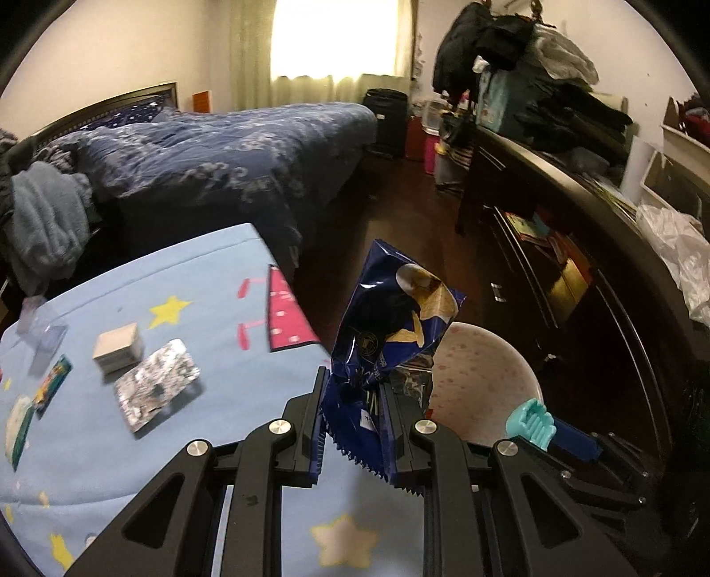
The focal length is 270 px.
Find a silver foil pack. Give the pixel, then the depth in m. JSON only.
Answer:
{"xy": [156, 392], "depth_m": 0.166}

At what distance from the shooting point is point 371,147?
239.7 centimetres

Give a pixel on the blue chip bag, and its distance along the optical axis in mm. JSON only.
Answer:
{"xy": [391, 337], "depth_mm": 114}

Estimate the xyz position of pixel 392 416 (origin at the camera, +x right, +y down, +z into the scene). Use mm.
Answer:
(14, 37, 84)

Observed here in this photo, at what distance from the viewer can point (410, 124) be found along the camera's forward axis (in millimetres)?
2224

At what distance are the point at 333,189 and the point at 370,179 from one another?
3.147ft

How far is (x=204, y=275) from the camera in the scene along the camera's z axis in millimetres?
282

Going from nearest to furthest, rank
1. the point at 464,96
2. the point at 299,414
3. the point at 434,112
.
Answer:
1. the point at 299,414
2. the point at 464,96
3. the point at 434,112

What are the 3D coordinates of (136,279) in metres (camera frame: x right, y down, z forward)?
(-0.281, -0.034, 0.275)

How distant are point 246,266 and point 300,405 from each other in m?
0.243

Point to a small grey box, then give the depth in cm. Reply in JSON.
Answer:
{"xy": [119, 347], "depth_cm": 17.2}

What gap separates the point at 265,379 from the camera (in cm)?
19.5

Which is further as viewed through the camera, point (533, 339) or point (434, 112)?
point (434, 112)

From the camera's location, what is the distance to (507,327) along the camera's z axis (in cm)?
69.3

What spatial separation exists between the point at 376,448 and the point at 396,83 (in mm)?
3130

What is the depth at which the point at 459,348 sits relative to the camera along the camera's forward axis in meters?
0.376

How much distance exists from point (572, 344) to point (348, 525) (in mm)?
493

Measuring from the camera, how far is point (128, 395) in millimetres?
158

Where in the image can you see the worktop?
(133,466)

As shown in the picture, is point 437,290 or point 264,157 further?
point 264,157

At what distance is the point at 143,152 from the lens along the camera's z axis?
0.559 metres
